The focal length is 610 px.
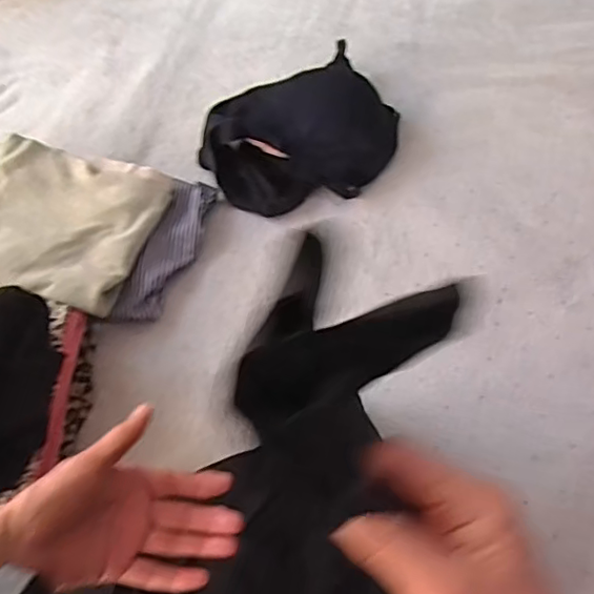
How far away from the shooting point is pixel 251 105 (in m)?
0.667

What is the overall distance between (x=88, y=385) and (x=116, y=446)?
176 millimetres

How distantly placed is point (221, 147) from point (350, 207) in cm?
14.8

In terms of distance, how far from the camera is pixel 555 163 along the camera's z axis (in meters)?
0.656

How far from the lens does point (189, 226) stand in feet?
2.034

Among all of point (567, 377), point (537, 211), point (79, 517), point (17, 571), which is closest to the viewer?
point (17, 571)

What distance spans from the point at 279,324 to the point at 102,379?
0.363m

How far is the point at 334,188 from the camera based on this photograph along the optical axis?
65.2cm

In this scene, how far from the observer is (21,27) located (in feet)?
2.728

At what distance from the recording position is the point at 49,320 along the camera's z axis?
0.531 meters

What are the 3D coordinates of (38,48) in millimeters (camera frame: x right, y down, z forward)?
(-337, -323, 811)

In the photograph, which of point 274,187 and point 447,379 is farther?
point 274,187

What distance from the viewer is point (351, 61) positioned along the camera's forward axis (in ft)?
2.426

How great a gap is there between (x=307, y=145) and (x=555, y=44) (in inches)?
13.72

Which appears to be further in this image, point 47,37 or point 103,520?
point 47,37

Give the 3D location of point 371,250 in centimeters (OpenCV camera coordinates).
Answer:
(7.5, -4.6, 61.6)

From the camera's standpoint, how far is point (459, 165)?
0.664 meters

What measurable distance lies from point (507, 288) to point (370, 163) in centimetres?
19.3

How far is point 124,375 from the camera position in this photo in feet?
1.844

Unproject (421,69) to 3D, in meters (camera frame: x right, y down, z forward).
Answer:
(0.147, -0.268, 0.737)

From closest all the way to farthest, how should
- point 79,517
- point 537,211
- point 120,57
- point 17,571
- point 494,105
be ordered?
1. point 17,571
2. point 79,517
3. point 537,211
4. point 494,105
5. point 120,57

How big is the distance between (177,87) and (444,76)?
32.0 cm

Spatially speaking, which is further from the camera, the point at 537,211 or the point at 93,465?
the point at 537,211
